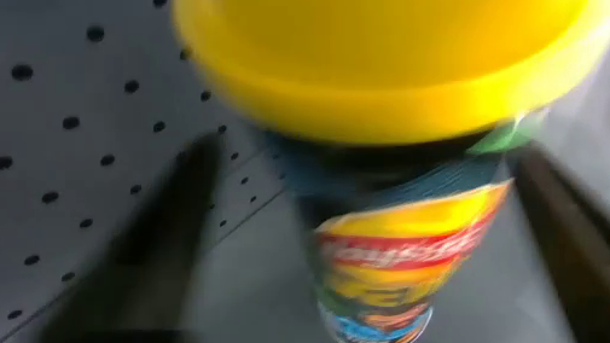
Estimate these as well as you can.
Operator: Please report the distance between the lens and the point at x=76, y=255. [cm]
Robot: 22.9 cm
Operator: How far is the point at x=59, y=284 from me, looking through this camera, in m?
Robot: 0.233 m
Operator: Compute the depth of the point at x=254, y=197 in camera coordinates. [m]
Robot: 0.284 m
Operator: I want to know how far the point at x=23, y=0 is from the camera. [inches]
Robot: 5.7 in
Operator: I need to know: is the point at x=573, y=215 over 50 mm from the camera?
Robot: yes
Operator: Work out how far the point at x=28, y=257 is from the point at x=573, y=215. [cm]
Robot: 24.3 cm
